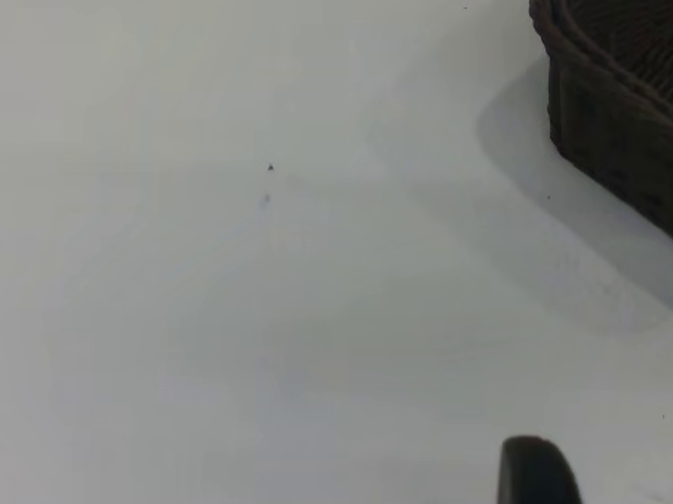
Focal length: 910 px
By my estimate, the spot at pixel (65, 175) is 507 mm from the camera.
In the real scene, the spot at pixel (408, 111) and the spot at pixel (227, 14) are separated by 130 mm, point to point.
Of the pair the spot at pixel (227, 14) and the spot at pixel (612, 316), the one farther out is the spot at pixel (227, 14).
